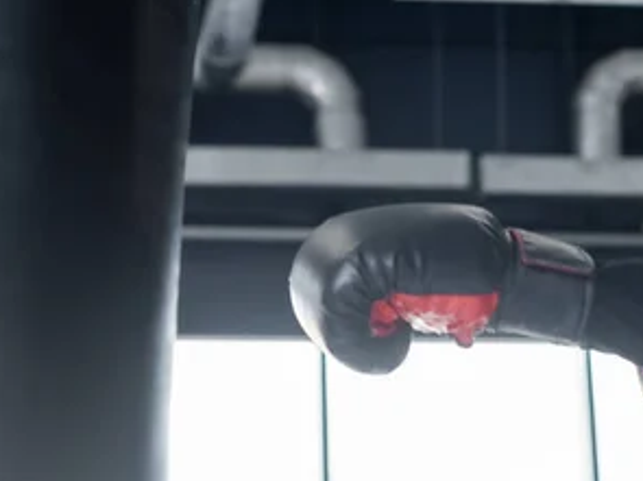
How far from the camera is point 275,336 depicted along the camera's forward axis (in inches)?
209

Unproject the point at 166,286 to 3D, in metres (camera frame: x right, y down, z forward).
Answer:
(-0.15, 0.04, 1.66)

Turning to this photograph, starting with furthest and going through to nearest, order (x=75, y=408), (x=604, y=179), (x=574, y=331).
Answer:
1. (x=604, y=179)
2. (x=75, y=408)
3. (x=574, y=331)

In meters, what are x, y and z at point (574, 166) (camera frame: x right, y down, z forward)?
(0.74, -0.22, 4.98)

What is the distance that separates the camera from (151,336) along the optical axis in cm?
162

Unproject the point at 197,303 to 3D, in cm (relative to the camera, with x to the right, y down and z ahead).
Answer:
(-38, 19, 529)

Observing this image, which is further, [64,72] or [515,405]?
[515,405]

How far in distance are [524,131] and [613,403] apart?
3.00 feet

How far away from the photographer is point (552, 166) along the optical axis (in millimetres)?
4969

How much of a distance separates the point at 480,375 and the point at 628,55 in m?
1.08

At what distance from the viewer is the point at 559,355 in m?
5.35

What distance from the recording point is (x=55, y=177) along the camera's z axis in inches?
60.9

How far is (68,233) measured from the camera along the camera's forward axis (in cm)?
154

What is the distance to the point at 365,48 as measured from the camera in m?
5.48

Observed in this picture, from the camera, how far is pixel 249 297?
17.4 ft

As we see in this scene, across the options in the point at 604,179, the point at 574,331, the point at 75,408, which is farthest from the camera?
the point at 604,179

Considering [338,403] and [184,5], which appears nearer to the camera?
[184,5]

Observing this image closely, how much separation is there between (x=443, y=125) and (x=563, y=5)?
1.89ft

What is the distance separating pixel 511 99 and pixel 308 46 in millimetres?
719

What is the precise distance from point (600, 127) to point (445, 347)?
835mm

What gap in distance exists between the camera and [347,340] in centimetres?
128

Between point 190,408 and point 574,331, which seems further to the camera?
point 190,408

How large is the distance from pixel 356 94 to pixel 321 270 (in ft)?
12.8
